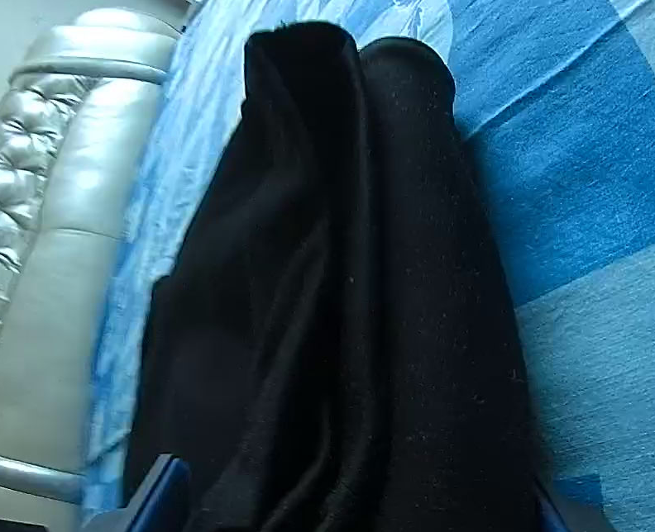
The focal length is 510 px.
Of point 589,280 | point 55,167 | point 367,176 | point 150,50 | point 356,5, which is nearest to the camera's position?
point 589,280

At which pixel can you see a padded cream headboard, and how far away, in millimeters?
(27,236), 1183 millimeters

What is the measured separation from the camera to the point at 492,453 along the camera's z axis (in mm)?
92

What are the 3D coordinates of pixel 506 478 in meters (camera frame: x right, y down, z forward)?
(0.035, 0.041, 0.089)

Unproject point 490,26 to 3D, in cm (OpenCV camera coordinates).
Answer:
(5.9, -9.2, 16.9)

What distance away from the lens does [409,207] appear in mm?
125

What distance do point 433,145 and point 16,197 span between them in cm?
142.7

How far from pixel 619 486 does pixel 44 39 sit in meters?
2.01

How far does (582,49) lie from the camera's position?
0.13m

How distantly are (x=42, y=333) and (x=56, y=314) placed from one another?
0.193 ft

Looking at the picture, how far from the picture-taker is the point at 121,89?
1.46m

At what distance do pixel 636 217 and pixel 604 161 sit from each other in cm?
1.9

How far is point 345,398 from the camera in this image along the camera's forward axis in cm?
11.5

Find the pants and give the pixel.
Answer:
(341, 312)

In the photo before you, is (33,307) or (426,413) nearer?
(426,413)

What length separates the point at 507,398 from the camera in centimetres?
9.9

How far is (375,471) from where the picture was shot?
0.331 ft

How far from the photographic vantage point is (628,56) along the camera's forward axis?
0.364 feet

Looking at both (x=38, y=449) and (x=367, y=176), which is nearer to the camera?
(x=367, y=176)
